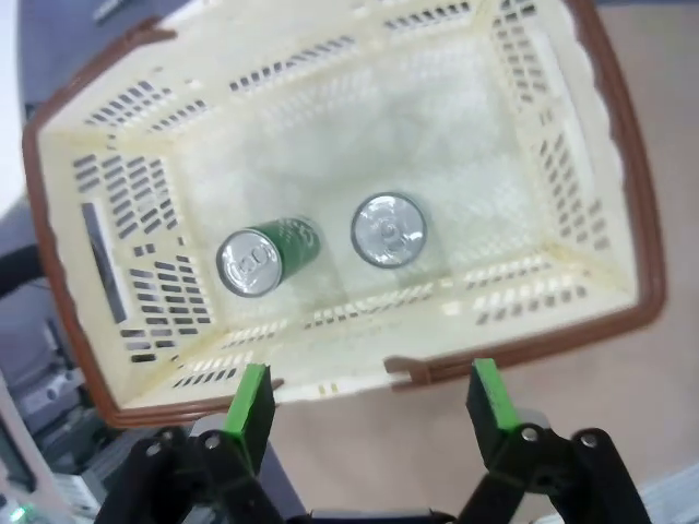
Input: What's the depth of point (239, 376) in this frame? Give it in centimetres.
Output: Roughly 26.9 centimetres.
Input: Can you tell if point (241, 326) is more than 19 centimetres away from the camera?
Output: Yes.
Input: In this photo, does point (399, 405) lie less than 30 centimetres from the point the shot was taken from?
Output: No.
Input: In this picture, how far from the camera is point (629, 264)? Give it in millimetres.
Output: I'd say 170 millimetres.
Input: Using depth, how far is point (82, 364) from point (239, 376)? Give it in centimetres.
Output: Roughly 12.5 centimetres.
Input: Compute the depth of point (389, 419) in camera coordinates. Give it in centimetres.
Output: Close to 42.7 centimetres.
